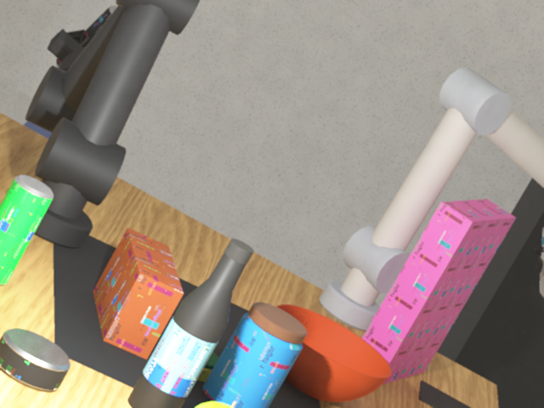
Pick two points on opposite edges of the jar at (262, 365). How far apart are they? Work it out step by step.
Actual size ≈ 8.2 cm
Opposite edges: (227, 345), (284, 378)
Apparent size = √((284 − 227)² + (378 − 345)²) = 66 px
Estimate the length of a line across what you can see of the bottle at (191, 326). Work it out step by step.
Actual size ≈ 5.8 cm
Opposite edges: (173, 317), (217, 341)
Apparent size = √((217 − 173)² + (341 − 317)²) = 50 px
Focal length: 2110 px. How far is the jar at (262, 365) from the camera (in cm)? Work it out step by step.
Distance = focal length × actual size ÷ apparent size = 2110 × 8.2 ÷ 66 = 262.2 cm
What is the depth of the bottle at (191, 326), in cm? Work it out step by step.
Distance = focal length × actual size ÷ apparent size = 2110 × 5.8 ÷ 50 = 244.8 cm
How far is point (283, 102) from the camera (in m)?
6.127
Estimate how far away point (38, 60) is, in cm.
631.1
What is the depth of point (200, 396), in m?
2.618
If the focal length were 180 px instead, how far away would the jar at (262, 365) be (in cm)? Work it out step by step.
Distance = focal length × actual size ÷ apparent size = 180 × 8.2 ÷ 66 = 22.4 cm
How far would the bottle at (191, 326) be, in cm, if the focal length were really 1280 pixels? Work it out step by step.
Distance = focal length × actual size ÷ apparent size = 1280 × 5.8 ÷ 50 = 148.5 cm
